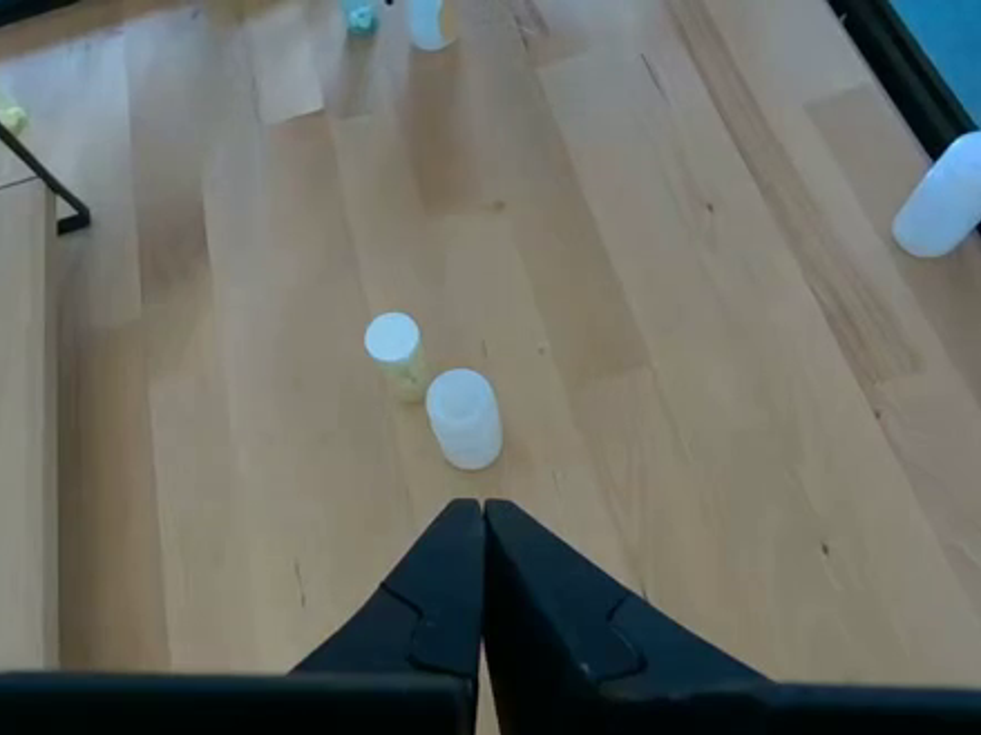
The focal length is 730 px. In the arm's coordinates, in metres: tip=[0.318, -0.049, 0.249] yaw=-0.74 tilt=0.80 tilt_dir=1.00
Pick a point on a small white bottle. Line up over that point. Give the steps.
Small white bottle: pixel (968, 182)
Where the gripper would land: (529, 679)
Error right in the picture ≈ 0.223 m
Error up in the picture ≈ 0.213 m
Picture right, in the arm's axes = (cos(yaw), sin(yaw)) = (cos(-0.74), sin(-0.74)) = (0.738, -0.674)
Picture up, in the arm's axes = (-sin(yaw), cos(yaw)) = (0.674, 0.738)
Move = error right · picture right + error up · picture up = 0.223 · (0.738, -0.674) + 0.213 · (0.674, 0.738) = (0.308, 0.007) m
Goal = tip + move = (0.318, -0.049) + (0.308, 0.007) = (0.626, -0.042) m
Length of the move = √(0.308² + 0.007²) = 0.308 m
Lined up before moving (within 0.02 m)? 0.308 ≥ 0.02, so no
